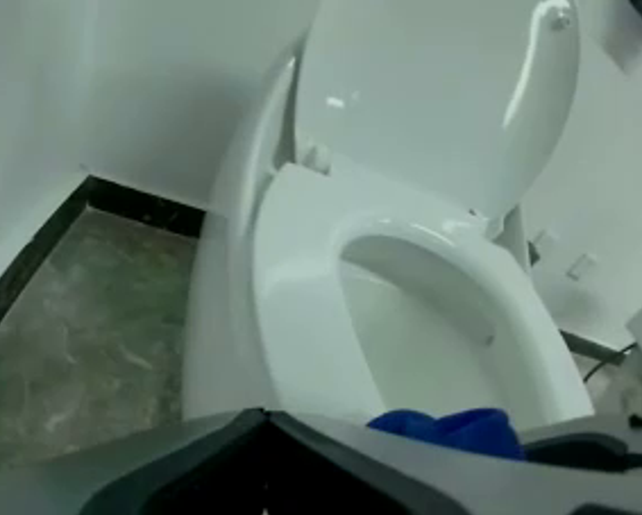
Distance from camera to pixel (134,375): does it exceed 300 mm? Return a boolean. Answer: true
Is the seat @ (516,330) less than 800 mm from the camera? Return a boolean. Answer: true
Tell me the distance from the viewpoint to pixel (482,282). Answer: 39.6 cm
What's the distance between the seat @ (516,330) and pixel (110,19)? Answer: 84.5 cm
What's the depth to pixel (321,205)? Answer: 32.7 cm
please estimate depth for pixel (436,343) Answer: 47.0 cm
